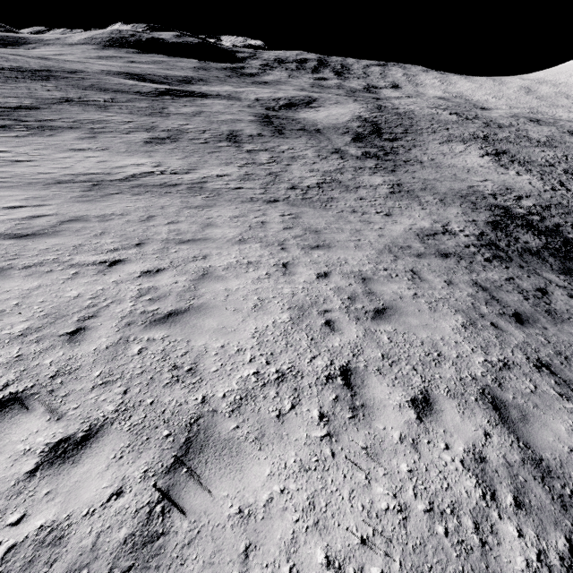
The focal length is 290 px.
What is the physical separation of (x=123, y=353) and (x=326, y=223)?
10222 mm

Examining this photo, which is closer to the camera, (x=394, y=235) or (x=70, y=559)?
(x=70, y=559)

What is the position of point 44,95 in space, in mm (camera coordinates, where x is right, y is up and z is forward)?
(-30114, 23769, 35625)

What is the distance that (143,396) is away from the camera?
3.46 meters

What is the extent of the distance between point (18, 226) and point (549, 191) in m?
42.6

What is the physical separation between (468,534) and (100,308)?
18.8 feet

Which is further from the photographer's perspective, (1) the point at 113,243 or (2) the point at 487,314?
(1) the point at 113,243

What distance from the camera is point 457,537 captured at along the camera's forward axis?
2.49 m

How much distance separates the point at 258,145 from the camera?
29.1 meters

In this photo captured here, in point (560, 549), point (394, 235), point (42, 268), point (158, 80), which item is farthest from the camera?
point (158, 80)

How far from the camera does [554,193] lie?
29.7 m

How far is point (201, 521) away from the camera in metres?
2.39

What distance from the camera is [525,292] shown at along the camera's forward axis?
31.0 ft

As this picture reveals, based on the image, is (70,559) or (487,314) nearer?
(70,559)

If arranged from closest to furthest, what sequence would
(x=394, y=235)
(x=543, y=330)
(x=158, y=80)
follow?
(x=543, y=330) → (x=394, y=235) → (x=158, y=80)

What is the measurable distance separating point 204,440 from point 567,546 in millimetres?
3488

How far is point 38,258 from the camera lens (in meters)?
6.51

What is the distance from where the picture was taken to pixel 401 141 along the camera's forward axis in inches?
1686

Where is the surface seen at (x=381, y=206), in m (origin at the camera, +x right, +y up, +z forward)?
(5.95, 5.00, 17.88)

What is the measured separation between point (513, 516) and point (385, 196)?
20.2m

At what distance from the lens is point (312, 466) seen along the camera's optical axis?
288cm

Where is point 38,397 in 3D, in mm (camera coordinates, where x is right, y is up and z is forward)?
(-2852, -1280, 3289)

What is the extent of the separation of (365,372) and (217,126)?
122ft
